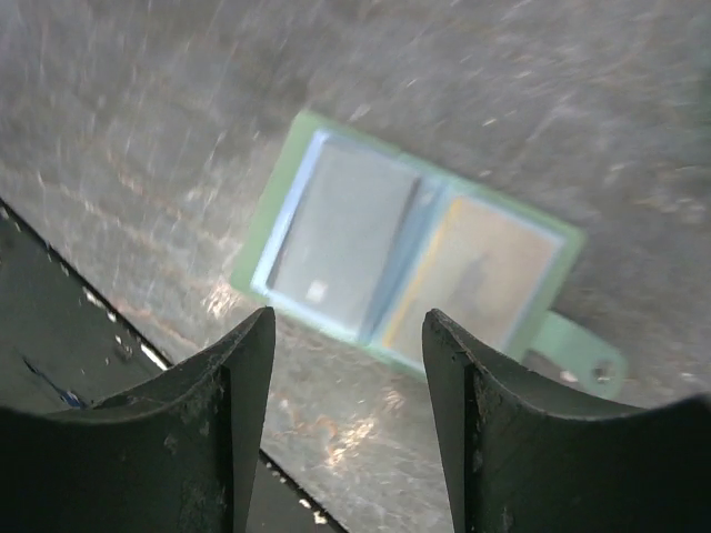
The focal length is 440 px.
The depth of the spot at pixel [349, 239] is 23 centimeters.
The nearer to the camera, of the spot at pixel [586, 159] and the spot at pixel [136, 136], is the spot at pixel [586, 159].
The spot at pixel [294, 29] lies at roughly 23 centimeters from the camera.
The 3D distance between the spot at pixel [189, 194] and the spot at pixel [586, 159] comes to 21 centimeters.
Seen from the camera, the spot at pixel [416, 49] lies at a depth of 22 centimeters.
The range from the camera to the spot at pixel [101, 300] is 26 centimeters.
